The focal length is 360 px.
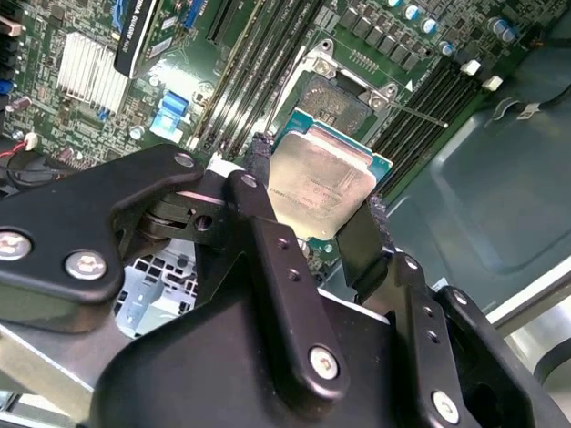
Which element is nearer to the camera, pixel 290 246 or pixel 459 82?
pixel 290 246

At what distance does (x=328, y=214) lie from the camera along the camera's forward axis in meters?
0.152

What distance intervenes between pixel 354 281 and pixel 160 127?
204 millimetres

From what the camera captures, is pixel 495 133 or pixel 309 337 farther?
pixel 495 133

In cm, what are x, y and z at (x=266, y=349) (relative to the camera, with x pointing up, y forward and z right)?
(-2.5, 6.6, -0.4)

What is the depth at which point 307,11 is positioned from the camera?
0.756 feet

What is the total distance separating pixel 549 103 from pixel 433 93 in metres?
0.071

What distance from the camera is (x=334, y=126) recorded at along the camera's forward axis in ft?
0.893

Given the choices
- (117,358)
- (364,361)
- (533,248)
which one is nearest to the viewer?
(117,358)

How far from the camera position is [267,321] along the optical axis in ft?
0.226

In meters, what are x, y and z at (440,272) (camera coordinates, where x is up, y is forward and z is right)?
(-0.037, 0.227, 0.097)

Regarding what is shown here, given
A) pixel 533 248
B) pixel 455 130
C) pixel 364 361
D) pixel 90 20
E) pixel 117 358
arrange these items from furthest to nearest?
pixel 455 130 → pixel 90 20 → pixel 533 248 → pixel 364 361 → pixel 117 358

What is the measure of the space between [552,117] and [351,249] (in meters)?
0.156

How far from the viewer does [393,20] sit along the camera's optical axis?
0.761 ft

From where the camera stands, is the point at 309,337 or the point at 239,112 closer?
the point at 309,337

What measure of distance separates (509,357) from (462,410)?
1.43 inches

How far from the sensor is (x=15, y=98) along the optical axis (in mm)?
269

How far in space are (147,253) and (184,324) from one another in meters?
0.042

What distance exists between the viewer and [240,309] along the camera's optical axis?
0.072m

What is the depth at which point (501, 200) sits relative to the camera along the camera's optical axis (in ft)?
0.690

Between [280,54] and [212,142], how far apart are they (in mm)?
82

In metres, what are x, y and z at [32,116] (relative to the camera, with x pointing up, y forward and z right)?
(0.076, 0.278, -0.198)

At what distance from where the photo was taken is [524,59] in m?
0.243
